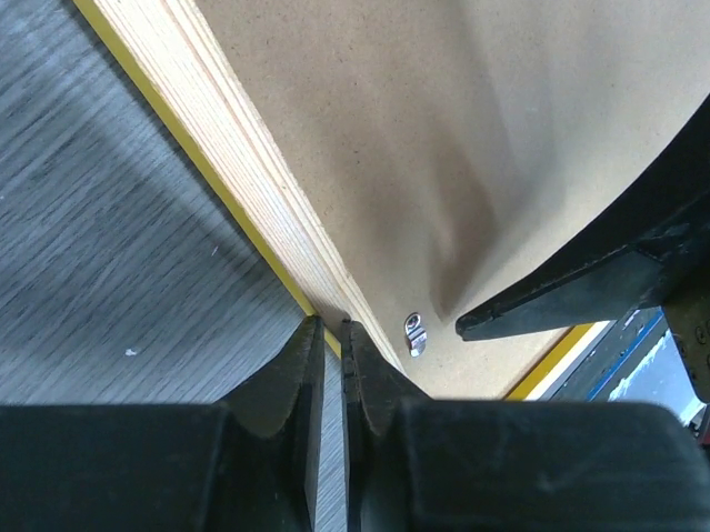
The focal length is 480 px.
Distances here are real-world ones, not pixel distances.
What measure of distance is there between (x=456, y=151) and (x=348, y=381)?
103 millimetres

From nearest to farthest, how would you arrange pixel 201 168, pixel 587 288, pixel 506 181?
pixel 201 168
pixel 587 288
pixel 506 181

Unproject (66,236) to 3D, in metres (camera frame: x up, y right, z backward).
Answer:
(0.007, -0.066, -0.106)

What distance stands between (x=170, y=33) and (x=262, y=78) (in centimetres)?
2.7

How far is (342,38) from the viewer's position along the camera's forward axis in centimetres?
12.3

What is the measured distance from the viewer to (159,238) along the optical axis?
120mm

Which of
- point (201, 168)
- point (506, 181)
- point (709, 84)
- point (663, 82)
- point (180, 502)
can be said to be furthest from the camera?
point (709, 84)

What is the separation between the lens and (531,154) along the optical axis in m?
0.193

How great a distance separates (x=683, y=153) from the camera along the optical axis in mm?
132

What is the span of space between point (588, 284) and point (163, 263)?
13.2cm

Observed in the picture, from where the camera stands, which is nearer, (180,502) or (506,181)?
(180,502)

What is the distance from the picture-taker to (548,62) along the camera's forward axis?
0.579 feet

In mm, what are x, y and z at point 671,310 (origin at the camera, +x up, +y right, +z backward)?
(-16, 117, -180)

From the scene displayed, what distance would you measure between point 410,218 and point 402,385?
0.283ft

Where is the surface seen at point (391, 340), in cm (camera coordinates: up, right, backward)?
(-2.9, 1.4, -18.7)

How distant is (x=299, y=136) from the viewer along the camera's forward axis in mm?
127

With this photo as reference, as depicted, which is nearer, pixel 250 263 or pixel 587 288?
pixel 250 263

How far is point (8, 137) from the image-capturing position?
0.301ft

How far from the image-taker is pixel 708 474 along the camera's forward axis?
3.2 centimetres

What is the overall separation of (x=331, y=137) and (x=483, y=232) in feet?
0.288

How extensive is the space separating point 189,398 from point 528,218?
0.507ft

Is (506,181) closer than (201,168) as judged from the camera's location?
No

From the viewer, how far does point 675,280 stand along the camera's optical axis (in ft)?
0.545
